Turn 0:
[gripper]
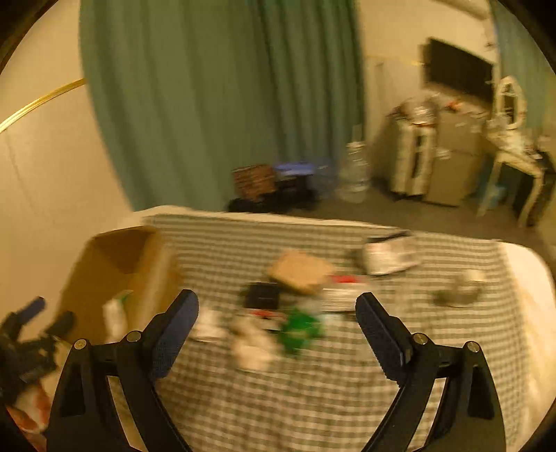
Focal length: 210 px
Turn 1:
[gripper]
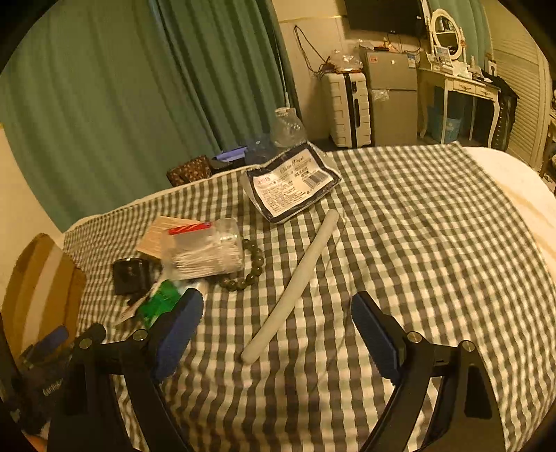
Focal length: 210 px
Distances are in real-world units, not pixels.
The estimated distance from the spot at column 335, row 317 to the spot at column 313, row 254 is 7.4 centimeters.
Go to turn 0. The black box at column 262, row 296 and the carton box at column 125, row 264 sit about 35.1 centimeters from each other.
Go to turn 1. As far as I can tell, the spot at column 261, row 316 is 20.2 centimeters from the camera.
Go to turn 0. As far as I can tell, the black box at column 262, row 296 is 36.3 centimeters from the camera.
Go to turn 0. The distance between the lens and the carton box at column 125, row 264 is 42.2 centimeters.
